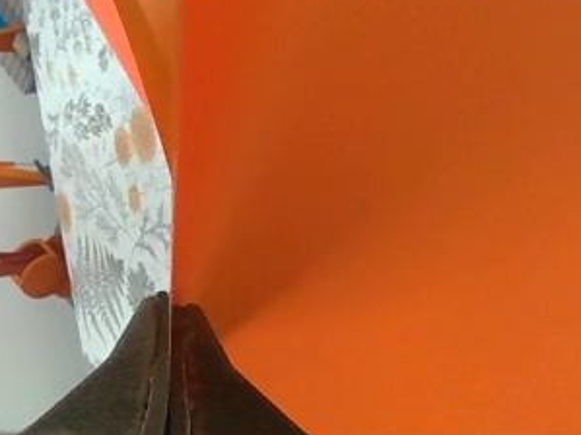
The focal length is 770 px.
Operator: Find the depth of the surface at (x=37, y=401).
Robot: about 30.3 in
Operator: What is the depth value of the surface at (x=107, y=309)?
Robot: about 25.1 in
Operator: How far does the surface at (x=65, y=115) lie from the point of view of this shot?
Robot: about 25.2 in
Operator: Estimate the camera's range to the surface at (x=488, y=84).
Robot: about 8.3 in
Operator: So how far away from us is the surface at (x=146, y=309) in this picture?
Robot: about 5.3 in
